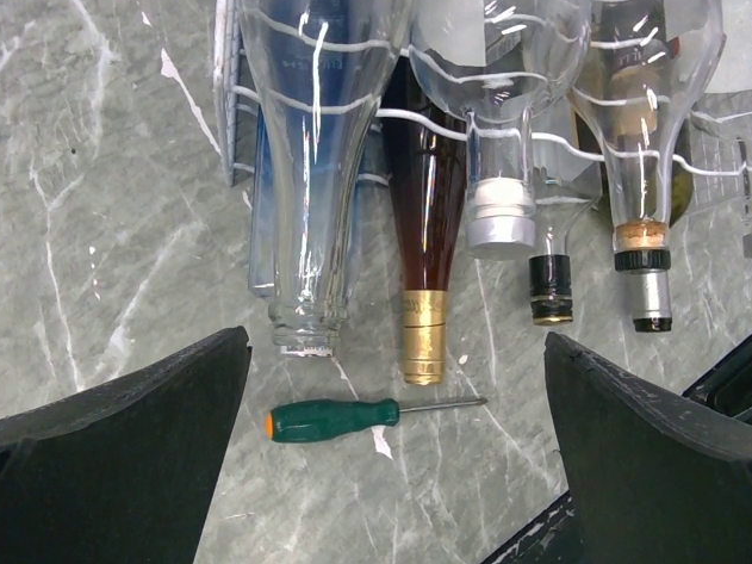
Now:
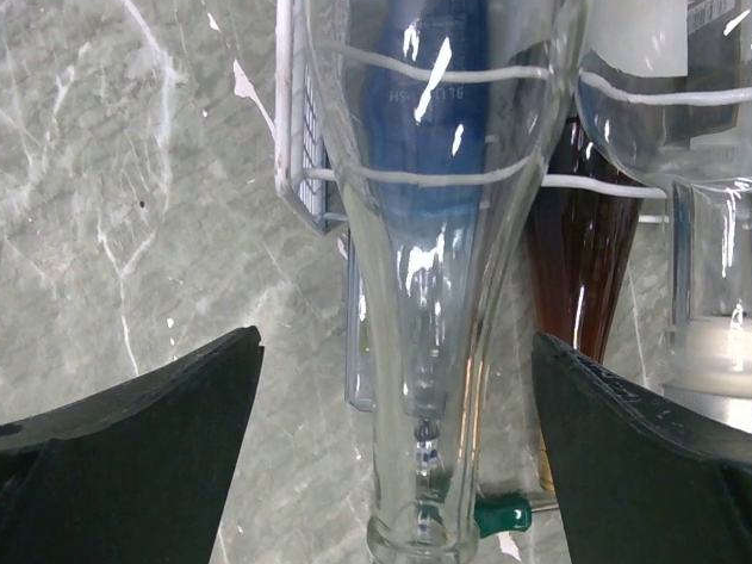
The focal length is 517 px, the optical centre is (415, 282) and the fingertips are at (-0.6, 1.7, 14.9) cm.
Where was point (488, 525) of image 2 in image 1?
[363, 418]
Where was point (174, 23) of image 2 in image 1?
[112, 15]
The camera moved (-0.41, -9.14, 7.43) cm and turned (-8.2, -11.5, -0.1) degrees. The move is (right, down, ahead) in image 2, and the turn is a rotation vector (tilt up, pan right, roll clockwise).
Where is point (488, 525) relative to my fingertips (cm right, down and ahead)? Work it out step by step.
Same point in image 1: (363, 418)
Lens distortion: small
With the camera's turn undone = (363, 418) rotated by (8.2, 11.5, 0.1) degrees = (467, 341)
Disparity in y = 341 - 525 = -184 px
Pixels from centre = 341 - 282 = 59 px
Depth = (focal length × move down - pixels from centre × move ahead) / disparity = (517 × (-9.14) - 59 × 7.43) / (-184) = (-4725.38 - 438.37) / (-184) = -5163.75 / (-184) = 28.1 cm
Right of the camera = (x - centre x) × depth / focal length = (488 - 415) × 28.1 / 517 = 4.0 cm
Down from the camera = (y - centre y) × depth / focal length = (525 - 282) × 28.1 / 517 = 13.2 cm
From the fingertips = (right, down, depth) - fingertips = (4.0, 13.2, 28.1) - (-0.6, 1.7, 14.9) = (4.6, 11.5, 13.2) cm
Between the fingers? no
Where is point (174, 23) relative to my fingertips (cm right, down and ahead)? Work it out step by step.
Same point in image 1: (112, 15)
Lens distortion: small
With the camera's turn undone = (112, 15) rotated by (8.2, 11.5, 0.1) degrees = (220, -56)
Disparity in y = -56 - 23 = -79 px
Pixels from centre = -56 - 282 = -338 px
Depth = (focal length × move down - pixels from centre × move ahead) / disparity = (517 × (-9.14) - (-338) × 7.43) / (-79) = (-4725.38 - (-2511.34)) / (-79) = -2214.04 / (-79) = 28.0 cm
Right of the camera ≈ -13.3 cm
Down from the camera ≈ -14.2 cm
From the fingertips = (right, down, depth) - fingertips = (-13.3, -14.2, 28.0) - (-0.6, 1.7, 14.9) = (-12.7, -15.9, 13.1) cm
Between the fingers? no
